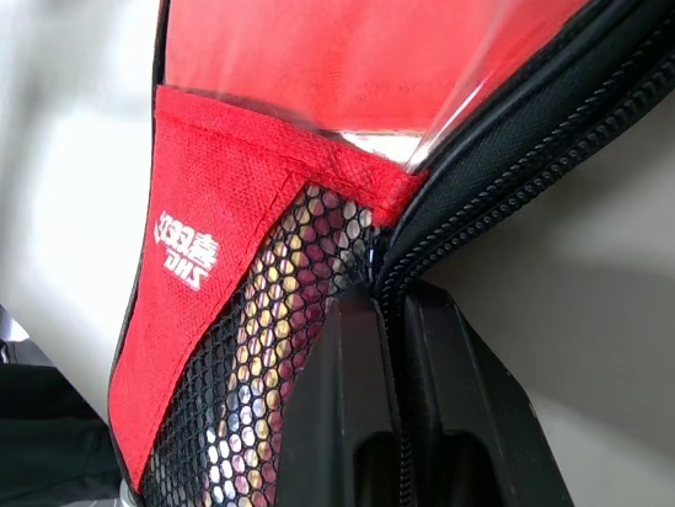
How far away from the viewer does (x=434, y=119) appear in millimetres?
92

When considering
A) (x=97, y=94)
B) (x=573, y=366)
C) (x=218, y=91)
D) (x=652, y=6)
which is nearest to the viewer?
(x=652, y=6)

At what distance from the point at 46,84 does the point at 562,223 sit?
1.068ft

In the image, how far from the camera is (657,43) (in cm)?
6.5

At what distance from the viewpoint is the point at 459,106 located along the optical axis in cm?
8.7

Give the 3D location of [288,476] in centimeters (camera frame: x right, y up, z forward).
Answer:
(-0.6, -2.8, 6.1)

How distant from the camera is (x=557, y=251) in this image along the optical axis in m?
0.090

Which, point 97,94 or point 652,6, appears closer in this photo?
point 652,6

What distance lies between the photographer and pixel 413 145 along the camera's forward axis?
0.321 ft

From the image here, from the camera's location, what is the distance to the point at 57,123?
28.6 cm

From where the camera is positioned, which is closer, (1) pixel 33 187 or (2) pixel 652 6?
(2) pixel 652 6

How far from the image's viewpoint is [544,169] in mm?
71

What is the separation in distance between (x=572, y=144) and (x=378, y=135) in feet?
0.153

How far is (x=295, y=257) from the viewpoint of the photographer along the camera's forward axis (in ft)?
0.333

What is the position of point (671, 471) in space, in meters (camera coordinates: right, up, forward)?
(0.056, -0.037, 0.081)

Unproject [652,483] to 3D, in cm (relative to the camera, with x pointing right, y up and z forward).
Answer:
(5.4, -3.9, 8.2)

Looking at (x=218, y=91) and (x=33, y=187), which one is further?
(x=33, y=187)

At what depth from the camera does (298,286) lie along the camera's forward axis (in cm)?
10.0

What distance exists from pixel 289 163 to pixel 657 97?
2.58 inches

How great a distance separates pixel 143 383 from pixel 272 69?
106mm

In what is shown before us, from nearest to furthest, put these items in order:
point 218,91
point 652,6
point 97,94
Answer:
point 652,6 → point 218,91 → point 97,94

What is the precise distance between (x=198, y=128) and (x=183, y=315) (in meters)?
0.050
